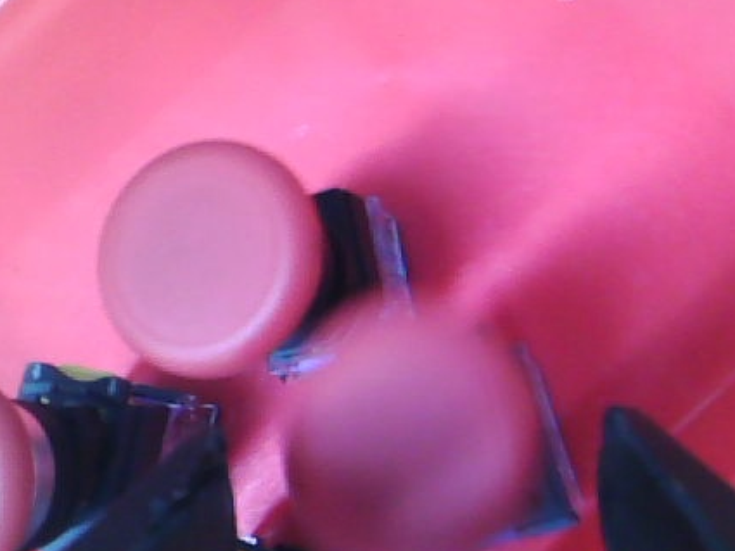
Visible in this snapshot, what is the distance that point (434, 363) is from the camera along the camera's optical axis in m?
0.122

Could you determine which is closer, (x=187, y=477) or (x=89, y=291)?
(x=187, y=477)

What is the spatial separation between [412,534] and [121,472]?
80mm

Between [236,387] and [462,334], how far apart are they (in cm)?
10.0

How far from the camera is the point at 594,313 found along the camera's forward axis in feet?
0.622

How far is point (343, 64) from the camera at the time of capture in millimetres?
217

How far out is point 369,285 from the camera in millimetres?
171

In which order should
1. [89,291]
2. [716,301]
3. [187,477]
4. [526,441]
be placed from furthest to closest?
[89,291] → [716,301] → [526,441] → [187,477]

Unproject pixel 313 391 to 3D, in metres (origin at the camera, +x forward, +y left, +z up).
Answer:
(0.127, 0.008, -0.017)

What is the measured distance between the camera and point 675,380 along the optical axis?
18.2 centimetres

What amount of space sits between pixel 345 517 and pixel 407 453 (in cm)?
1.3

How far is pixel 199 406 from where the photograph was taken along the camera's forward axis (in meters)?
0.203

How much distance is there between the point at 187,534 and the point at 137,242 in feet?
0.194

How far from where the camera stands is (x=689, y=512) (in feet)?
0.278

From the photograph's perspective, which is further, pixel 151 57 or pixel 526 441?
pixel 151 57

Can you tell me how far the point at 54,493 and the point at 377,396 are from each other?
0.068 meters

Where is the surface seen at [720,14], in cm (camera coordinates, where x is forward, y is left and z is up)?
(19.1, -8.1, 6.0)

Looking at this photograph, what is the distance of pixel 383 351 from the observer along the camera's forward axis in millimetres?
125

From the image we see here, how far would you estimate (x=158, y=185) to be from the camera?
0.460ft

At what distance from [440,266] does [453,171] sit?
0.077ft

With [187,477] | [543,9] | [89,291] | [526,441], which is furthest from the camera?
[89,291]

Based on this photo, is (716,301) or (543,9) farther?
(543,9)

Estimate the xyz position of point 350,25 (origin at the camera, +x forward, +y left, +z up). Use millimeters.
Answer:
(218, 4, 65)
